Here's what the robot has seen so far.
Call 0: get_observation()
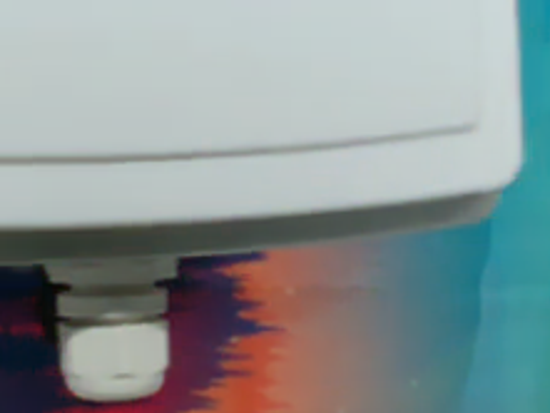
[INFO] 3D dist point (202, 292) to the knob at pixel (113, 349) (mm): 180
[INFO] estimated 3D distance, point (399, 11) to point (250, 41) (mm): 34
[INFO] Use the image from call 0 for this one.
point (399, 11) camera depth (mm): 252
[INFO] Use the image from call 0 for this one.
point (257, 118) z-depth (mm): 244
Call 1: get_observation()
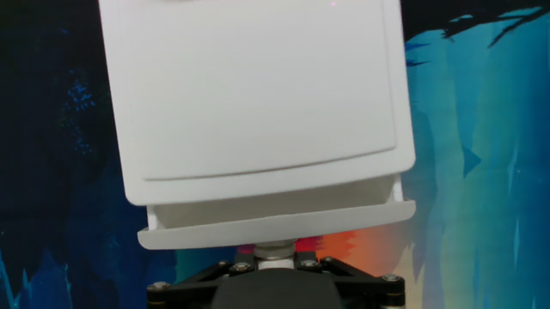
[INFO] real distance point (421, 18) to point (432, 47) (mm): 34
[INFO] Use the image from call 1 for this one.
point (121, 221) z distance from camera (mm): 426
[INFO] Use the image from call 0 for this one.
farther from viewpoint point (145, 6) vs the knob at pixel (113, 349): knob at pixel (113, 349)
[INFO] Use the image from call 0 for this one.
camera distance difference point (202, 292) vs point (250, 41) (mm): 208
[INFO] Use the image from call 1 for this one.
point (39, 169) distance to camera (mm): 423
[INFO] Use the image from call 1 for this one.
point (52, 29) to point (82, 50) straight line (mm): 39
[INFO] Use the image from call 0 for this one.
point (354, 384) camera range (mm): 470
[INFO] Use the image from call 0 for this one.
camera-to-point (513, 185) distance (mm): 489
